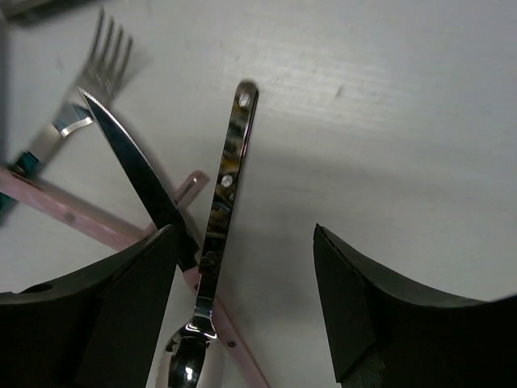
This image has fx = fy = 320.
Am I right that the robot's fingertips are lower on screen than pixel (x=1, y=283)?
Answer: no
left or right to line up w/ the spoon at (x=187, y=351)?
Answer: left
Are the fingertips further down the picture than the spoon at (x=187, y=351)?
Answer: no
